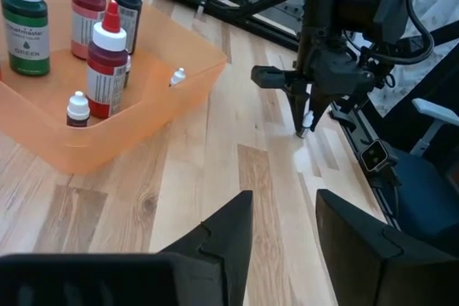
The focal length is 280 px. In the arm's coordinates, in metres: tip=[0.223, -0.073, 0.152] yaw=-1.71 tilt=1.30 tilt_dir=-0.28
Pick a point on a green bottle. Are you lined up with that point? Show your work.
Green bottle: pixel (34, 48)
Where the gripper would land if lowered vertically: below the image
Offset right in the image ≈ -0.220 m
Offset up in the image ≈ 0.218 m
Image right, in the arm's axes = (cos(yaw), sin(yaw)) = (cos(-1.71), sin(-1.71)) = (-0.139, -0.990)
Image up, in the arm's axes = (-sin(yaw), cos(yaw)) = (0.990, -0.139)
Move = offset right * image right + offset up * image up = -0.220 * (-0.139, -0.990) + 0.218 * (0.990, -0.139) = (0.246, 0.187) m
Target = tip + move = (0.223, -0.073) + (0.246, 0.187) = (0.469, 0.114) m
Length of the move = sqrt(0.246^2 + 0.187^2) = 0.309 m
Lined up (within 0.02 m)? 0.309 >= 0.02, so no
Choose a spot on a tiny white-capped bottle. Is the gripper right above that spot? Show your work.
Tiny white-capped bottle: pixel (77, 106)
Where the gripper would land if lowered vertically: below the image
Offset right in the image ≈ -0.147 m
Offset up in the image ≈ 0.153 m
Image right, in the arm's axes = (cos(yaw), sin(yaw)) = (cos(-1.71), sin(-1.71)) = (-0.139, -0.990)
Image up, in the arm's axes = (-sin(yaw), cos(yaw)) = (0.990, -0.139)
Move = offset right * image right + offset up * image up = -0.147 * (-0.139, -0.990) + 0.153 * (0.990, -0.139) = (0.172, 0.124) m
Target = tip + move = (0.223, -0.073) + (0.172, 0.124) = (0.395, 0.051) m
Length of the move = sqrt(0.172^2 + 0.124^2) = 0.212 m
Lined up (within 0.02 m)? 0.212 >= 0.02, so no
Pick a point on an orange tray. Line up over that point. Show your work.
Orange tray: pixel (134, 123)
Where the gripper would land if lowered vertically: below the image
Offset right in the image ≈ -0.097 m
Offset up in the image ≈ 0.156 m
Image right, in the arm's axes = (cos(yaw), sin(yaw)) = (cos(-1.71), sin(-1.71)) = (-0.139, -0.990)
Image up, in the arm's axes = (-sin(yaw), cos(yaw)) = (0.990, -0.139)
Move = offset right * image right + offset up * image up = -0.097 * (-0.139, -0.990) + 0.156 * (0.990, -0.139) = (0.168, 0.074) m
Target = tip + move = (0.223, -0.073) + (0.168, 0.074) = (0.391, 0.001) m
Length of the move = sqrt(0.168^2 + 0.074^2) = 0.184 m
Lined up to begin with (within 0.02 m)? 0.184 >= 0.02, so no
